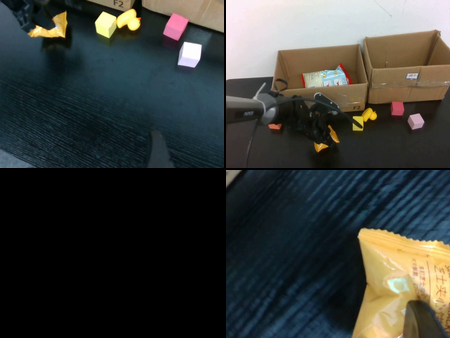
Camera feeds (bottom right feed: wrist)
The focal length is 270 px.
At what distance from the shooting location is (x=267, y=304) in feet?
0.533

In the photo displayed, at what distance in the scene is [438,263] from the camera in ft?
0.389

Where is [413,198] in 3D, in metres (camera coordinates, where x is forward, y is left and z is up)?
(0.172, -0.047, 0.035)

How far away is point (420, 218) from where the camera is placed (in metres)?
0.172

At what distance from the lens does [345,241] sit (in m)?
0.167

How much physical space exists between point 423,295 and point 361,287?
6.1 centimetres

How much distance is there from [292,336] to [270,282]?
0.035m

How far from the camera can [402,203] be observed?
0.562 feet

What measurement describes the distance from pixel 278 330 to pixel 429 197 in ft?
0.406

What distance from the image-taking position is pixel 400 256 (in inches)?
4.74

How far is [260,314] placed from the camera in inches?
6.38

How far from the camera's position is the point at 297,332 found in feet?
0.537

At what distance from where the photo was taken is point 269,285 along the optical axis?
163mm

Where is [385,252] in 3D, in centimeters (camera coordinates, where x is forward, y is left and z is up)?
(12.0, -2.1, 0.1)

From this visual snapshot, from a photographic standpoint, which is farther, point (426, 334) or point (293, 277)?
point (293, 277)

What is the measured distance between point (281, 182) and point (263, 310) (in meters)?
0.078

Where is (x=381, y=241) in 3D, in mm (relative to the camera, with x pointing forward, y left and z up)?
(126, -20, 6)

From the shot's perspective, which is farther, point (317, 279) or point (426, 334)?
point (317, 279)

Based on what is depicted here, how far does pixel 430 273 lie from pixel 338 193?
8.0 cm

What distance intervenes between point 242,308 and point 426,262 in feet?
0.354
